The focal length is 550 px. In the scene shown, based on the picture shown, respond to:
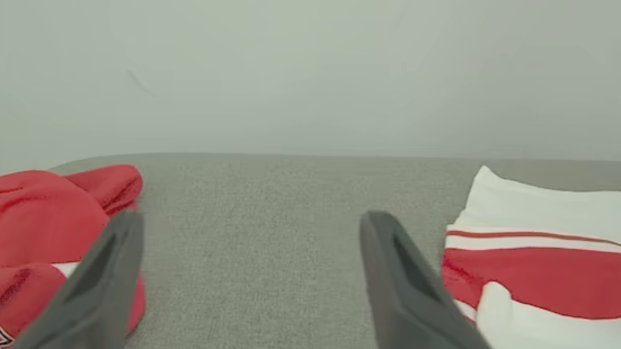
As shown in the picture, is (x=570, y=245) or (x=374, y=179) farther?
(x=374, y=179)

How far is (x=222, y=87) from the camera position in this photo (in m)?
0.61

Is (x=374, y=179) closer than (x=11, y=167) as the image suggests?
Yes

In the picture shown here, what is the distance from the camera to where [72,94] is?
61.6 centimetres

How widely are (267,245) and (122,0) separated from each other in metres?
0.37

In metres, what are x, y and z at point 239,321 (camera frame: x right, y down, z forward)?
(-0.036, 0.078, 0.282)

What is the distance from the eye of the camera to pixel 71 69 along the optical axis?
60.3cm

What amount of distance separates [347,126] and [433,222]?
27.0 centimetres

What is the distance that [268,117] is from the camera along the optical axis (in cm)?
61.9

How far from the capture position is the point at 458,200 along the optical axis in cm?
39.3

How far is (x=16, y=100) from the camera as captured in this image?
2.043 feet

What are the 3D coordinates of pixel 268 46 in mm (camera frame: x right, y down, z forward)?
(-43, -134, 585)

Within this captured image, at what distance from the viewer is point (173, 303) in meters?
0.29

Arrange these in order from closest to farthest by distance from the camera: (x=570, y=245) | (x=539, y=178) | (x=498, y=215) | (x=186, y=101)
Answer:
(x=570, y=245) → (x=498, y=215) → (x=539, y=178) → (x=186, y=101)

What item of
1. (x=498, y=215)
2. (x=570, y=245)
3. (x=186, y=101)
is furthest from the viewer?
(x=186, y=101)

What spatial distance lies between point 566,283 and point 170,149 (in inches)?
18.31

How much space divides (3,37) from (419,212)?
0.50m

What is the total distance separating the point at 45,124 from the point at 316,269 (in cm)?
46.4

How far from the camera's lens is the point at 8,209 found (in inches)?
12.90

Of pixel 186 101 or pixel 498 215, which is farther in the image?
pixel 186 101

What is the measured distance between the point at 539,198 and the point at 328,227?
14.9 cm

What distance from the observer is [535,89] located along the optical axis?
0.59 meters

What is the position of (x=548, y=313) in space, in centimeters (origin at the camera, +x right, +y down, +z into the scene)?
(11.4, 6.8, 27.1)
